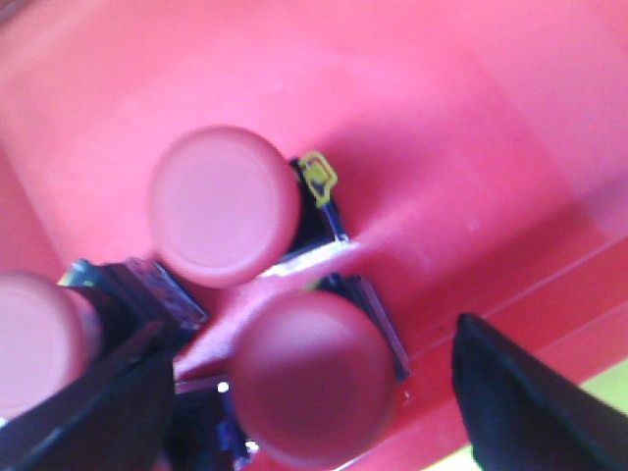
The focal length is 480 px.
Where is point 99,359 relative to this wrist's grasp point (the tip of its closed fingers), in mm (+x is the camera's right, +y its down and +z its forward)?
(-61, 5, 16)

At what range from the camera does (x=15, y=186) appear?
0.686ft

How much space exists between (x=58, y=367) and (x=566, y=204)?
16.4 centimetres

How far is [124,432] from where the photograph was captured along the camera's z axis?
89 mm

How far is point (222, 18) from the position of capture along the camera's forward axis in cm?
19.9

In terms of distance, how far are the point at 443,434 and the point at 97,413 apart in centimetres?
10.4

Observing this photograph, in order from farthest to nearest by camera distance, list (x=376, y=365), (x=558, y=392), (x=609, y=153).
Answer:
(x=609, y=153)
(x=376, y=365)
(x=558, y=392)

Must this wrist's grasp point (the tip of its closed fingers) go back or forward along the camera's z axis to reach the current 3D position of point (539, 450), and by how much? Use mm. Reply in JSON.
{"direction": "back", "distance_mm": 37}

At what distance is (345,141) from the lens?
18.6 cm

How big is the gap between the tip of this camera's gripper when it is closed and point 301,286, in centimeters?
7.0

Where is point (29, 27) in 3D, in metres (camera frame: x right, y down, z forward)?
(-0.124, -0.086, 0.215)

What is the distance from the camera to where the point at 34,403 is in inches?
4.71

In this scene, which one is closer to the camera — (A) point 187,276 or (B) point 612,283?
(A) point 187,276

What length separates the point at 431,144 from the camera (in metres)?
0.180

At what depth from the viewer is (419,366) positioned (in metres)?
0.169

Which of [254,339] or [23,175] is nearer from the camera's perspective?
[254,339]

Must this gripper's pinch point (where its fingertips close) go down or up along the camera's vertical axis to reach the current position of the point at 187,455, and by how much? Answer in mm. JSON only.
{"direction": "down", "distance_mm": 37}

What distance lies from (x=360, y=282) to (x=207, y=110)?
93 millimetres

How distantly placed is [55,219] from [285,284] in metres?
0.104

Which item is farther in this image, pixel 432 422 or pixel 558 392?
pixel 432 422

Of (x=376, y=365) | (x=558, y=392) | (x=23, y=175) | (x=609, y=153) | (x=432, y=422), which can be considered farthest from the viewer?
(x=23, y=175)

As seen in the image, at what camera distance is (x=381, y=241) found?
0.181m

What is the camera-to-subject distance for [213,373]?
190 millimetres

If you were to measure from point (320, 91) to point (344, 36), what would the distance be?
0.023 metres

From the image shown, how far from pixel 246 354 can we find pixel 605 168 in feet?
0.455

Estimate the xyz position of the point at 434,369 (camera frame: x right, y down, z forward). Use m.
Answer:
(0.041, 0.049, 0.163)

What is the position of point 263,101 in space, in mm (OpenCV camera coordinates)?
(-19, -49, 193)
